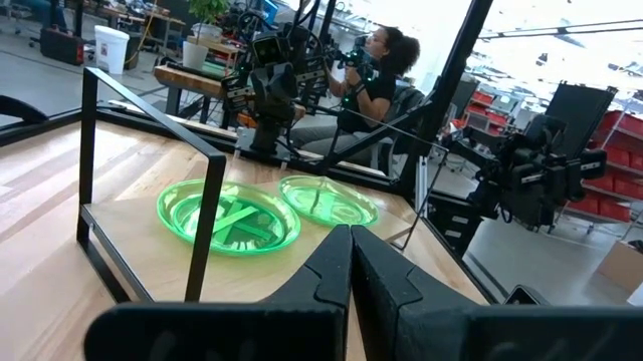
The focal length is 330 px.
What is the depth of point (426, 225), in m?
0.688
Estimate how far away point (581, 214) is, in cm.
394.6
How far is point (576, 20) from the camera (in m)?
3.862
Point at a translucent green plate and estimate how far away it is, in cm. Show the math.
Location: (323, 200)
Endpoints: (281, 181), (371, 222)
Size in the image = sqrt((371 - 281)^2 + (222 - 181)^2) = 99 px
True size: about 15.9 cm
Distance from the camera = focal length * true size / size in the image = 330 * 15.9 / 99 = 53.0 cm
